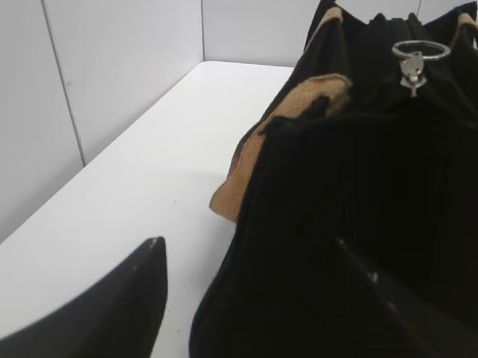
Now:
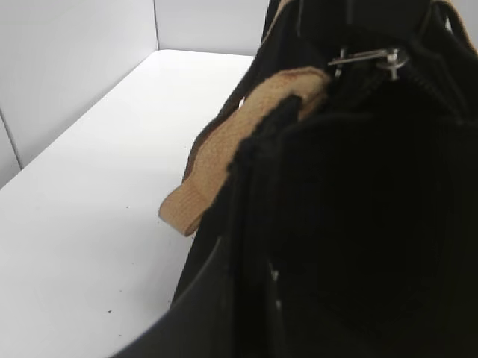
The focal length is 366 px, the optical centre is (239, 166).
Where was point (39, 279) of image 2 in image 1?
[102, 260]
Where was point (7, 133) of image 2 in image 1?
[74, 135]
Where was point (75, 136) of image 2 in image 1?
[129, 139]
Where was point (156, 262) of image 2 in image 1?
[202, 252]
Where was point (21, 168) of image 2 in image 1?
[84, 165]
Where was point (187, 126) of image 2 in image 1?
[229, 132]
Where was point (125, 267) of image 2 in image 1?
[175, 255]
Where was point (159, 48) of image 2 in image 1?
[205, 59]
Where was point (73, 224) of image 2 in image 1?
[129, 215]
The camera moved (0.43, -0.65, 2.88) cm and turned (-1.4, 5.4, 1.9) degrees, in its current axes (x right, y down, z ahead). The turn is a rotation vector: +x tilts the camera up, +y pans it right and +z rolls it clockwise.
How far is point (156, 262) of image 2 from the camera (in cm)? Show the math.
Same point in image 1: (202, 252)
Lens distortion: small
Without the rotation = (202, 252) rotated by (1.4, -5.4, -1.9) degrees = (170, 245)
Parallax in y = 245 - 262 = -17 px
Pixels from centre = 245 - 166 = 79 px
Depth = (focal length * move down - pixels from centre * move ahead) / parallax = (366 * (-0.65) - 79 * 2.88) / (-17) = (-237.9 - 227.52) / (-17) = -465.42 / (-17) = 27.4 cm
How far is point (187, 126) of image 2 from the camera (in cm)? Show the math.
Same point in image 1: (229, 132)
Lens distortion: small
Without the rotation = (229, 132) rotated by (1.4, -5.4, -1.9) degrees = (193, 124)
Parallax in x = 193 - 187 = 6 px, too small to triangulate
Estimated depth ≈ 45.6 cm
